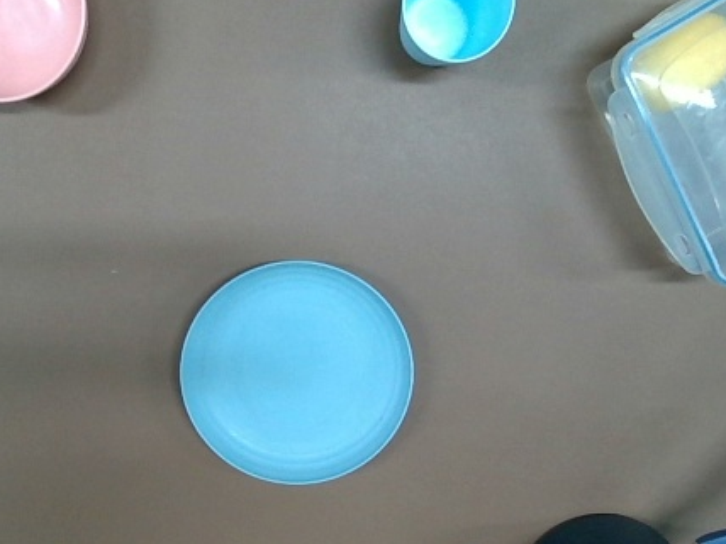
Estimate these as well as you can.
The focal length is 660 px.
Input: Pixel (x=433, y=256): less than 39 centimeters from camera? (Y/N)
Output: N
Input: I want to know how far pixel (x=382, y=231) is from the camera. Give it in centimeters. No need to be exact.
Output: 57
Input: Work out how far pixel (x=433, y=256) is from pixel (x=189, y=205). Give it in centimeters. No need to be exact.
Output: 21
